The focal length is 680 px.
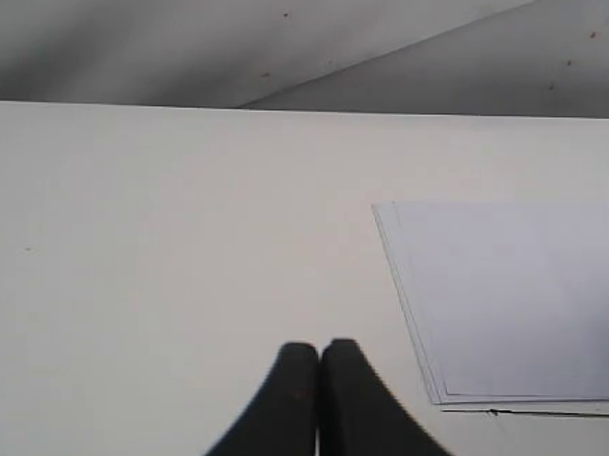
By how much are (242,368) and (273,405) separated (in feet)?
0.990

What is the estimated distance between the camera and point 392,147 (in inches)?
24.90

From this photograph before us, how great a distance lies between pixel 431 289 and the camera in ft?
1.490

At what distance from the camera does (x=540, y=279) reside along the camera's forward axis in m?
0.470

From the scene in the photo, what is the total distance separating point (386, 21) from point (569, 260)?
0.357 meters

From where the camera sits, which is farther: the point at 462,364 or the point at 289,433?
the point at 462,364

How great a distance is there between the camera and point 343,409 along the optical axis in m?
0.091

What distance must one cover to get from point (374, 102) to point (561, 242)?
0.340m

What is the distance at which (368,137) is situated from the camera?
2.124 feet

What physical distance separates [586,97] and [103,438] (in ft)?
2.195

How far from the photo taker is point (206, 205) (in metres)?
0.530

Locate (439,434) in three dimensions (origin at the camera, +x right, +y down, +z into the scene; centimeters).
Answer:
(7.0, 10.8, 35.5)

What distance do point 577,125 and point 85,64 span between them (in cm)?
52.3

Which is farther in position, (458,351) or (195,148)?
(195,148)

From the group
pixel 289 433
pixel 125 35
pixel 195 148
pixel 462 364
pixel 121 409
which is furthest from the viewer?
pixel 125 35

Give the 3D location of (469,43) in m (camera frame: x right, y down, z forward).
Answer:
(0.181, -0.202, 0.748)

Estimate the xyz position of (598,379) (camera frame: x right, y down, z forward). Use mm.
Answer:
(170, 88, 393)

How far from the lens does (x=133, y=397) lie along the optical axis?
0.366 meters

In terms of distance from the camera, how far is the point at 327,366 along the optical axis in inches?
4.12

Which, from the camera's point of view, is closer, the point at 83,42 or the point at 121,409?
the point at 121,409

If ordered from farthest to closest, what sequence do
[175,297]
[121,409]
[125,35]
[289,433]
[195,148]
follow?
[125,35] > [195,148] > [175,297] > [121,409] > [289,433]

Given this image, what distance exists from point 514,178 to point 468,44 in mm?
223

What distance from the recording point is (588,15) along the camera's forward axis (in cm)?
73.2
